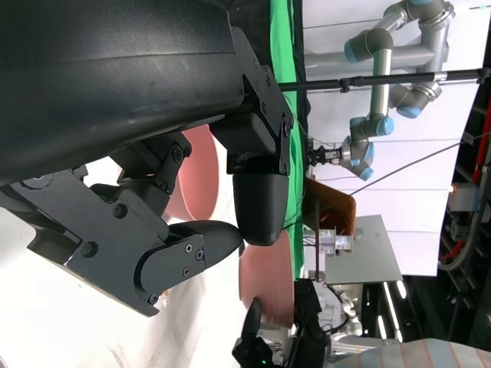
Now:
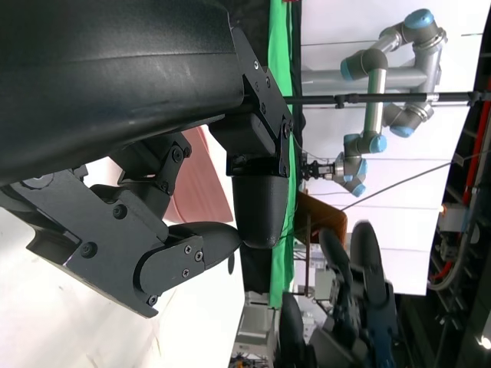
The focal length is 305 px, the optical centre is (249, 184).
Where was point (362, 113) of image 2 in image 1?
[368, 95]
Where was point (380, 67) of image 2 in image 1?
[385, 47]
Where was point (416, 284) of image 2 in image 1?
[427, 265]
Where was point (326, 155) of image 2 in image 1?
[332, 139]
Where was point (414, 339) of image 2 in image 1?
[426, 319]
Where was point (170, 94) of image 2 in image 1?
on the gripper
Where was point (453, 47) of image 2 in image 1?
[461, 21]
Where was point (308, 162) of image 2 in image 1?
[315, 147]
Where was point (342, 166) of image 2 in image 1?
[349, 151]
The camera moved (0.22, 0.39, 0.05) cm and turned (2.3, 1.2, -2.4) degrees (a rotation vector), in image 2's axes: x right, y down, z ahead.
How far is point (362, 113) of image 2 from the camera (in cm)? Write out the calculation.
Match in image 1: (368, 95)
Lens distortion: small
Corrected for the turn = (368, 95) rotated by (-2.3, -1.2, 2.4) degrees = (363, 114)
Disparity in x = 363 - 362 = 1 px, too small to triangulate
Depth by eye ≈ 195.0 cm
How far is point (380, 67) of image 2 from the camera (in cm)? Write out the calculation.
Match in image 1: (385, 47)
Lens distortion: small
Corrected for the turn = (385, 47) rotated by (-2.3, -1.2, 2.4) degrees = (380, 68)
Disparity in y = 68 - 67 = 1 px, too small to triangulate
Depth by eye ≈ 134.7 cm
